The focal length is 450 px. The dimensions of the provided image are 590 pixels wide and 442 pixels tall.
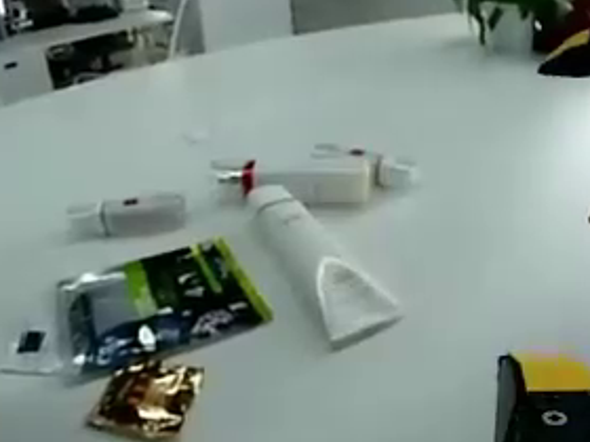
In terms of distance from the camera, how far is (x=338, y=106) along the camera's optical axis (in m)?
0.715

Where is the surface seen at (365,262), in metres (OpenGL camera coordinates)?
(0.061, -0.036, -0.379)

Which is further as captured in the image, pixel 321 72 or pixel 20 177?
pixel 321 72

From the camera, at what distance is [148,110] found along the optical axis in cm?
77.1

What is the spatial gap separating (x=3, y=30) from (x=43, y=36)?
4.413 feet

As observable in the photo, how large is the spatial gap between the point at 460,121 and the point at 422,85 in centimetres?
18.5

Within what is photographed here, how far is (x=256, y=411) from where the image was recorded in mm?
261

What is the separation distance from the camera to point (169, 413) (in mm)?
255

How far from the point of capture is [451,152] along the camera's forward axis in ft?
1.777

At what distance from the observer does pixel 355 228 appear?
0.422m

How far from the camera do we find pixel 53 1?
313.3 cm

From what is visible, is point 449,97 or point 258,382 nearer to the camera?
point 258,382

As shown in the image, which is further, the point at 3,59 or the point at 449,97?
the point at 3,59

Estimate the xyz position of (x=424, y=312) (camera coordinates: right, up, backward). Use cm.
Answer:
(9.8, -7.0, -32.2)

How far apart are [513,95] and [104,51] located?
319.1cm

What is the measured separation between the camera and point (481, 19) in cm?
98.1

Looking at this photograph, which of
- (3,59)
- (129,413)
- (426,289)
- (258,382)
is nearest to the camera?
(129,413)

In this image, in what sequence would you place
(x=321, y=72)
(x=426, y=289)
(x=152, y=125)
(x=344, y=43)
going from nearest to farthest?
1. (x=426, y=289)
2. (x=152, y=125)
3. (x=321, y=72)
4. (x=344, y=43)

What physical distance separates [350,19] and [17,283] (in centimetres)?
340.3

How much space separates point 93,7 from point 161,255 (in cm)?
299.3

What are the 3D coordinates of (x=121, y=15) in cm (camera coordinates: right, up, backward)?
(-117.8, 140.3, -267.1)

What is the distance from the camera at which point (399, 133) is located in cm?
60.6

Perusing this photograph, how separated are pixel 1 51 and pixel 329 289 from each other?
2.566m
